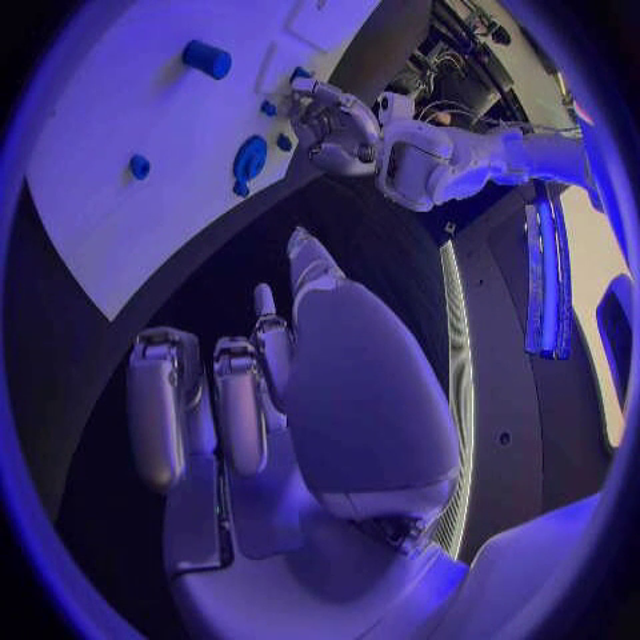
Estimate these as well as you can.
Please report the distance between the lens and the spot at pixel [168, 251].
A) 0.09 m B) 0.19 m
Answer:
B) 0.19 m
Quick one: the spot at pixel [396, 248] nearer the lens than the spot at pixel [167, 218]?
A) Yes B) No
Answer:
B) No
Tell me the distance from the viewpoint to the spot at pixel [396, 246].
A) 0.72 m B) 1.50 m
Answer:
B) 1.50 m
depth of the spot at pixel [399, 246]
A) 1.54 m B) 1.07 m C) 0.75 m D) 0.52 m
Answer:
A) 1.54 m
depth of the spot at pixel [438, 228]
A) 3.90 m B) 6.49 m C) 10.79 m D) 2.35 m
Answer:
D) 2.35 m
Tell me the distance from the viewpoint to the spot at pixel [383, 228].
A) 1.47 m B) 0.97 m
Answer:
A) 1.47 m
